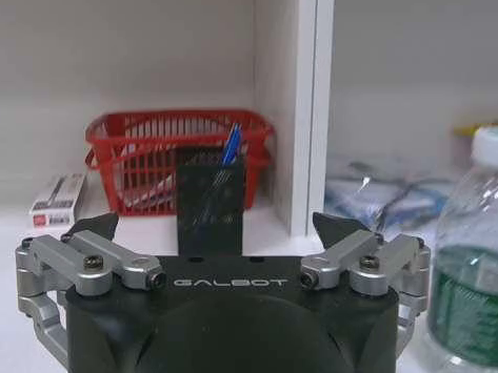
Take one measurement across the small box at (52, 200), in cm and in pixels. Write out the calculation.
True size ≈ 6.4 cm
Opposite edges: (35, 200), (81, 200)
Size in the image = 81 - 35 = 46 px
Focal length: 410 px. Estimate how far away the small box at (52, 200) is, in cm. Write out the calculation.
Distance from the camera = focal length × true size / size in the image = 410 × 6.4 / 46 = 57.0 cm
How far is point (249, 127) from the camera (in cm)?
66.4
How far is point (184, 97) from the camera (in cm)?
68.6
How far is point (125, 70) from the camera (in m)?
0.670
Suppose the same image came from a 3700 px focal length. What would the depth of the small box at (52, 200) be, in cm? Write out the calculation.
Distance from the camera = focal length × true size / size in the image = 3700 × 6.4 / 46 = 514.8 cm
